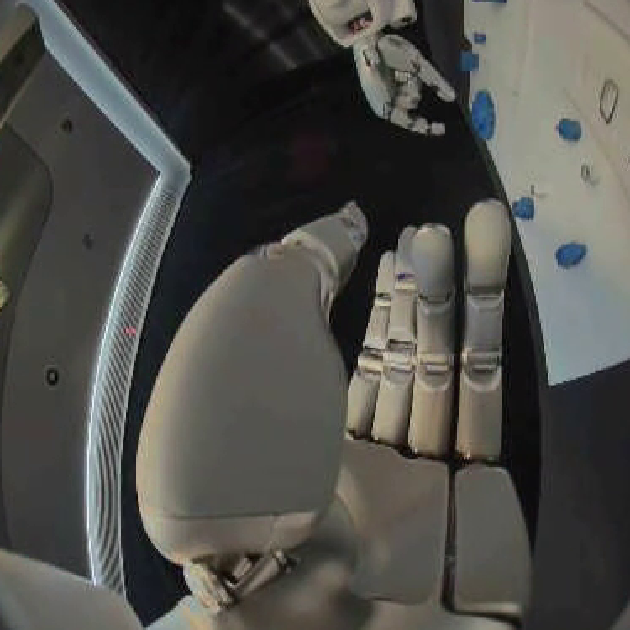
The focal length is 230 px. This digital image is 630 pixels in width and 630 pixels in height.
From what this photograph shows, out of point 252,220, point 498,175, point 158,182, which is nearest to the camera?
point 498,175

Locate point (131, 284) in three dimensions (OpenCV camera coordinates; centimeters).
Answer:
(-129.7, -15.5, 129.6)

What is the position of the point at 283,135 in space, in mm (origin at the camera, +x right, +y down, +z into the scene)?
(-197, -843, 1157)

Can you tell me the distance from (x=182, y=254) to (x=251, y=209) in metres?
0.64

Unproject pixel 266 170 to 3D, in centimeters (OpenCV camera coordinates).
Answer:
(-27.6, -63.7, 113.5)

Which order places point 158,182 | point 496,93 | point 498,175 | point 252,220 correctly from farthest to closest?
1. point 158,182
2. point 252,220
3. point 498,175
4. point 496,93

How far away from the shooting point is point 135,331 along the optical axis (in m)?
1.30

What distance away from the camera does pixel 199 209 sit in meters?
1.43

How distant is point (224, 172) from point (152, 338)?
104.3 centimetres

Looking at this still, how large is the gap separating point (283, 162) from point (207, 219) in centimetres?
60.1

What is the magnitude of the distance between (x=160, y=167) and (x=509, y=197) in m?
2.17

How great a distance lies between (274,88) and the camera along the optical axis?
3.905ft

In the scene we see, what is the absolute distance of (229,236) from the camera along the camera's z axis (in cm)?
114.9

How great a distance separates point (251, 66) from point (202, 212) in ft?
2.81

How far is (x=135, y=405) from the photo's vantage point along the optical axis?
1.22 meters

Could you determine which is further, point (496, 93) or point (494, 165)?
point (494, 165)

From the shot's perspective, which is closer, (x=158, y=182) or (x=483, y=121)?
(x=483, y=121)

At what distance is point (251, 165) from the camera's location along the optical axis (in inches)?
48.51

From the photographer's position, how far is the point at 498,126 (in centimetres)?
20.0

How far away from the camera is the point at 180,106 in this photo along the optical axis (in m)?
1.34

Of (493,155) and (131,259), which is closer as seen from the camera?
(493,155)

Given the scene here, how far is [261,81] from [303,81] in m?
0.29

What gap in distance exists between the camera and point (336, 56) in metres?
0.96
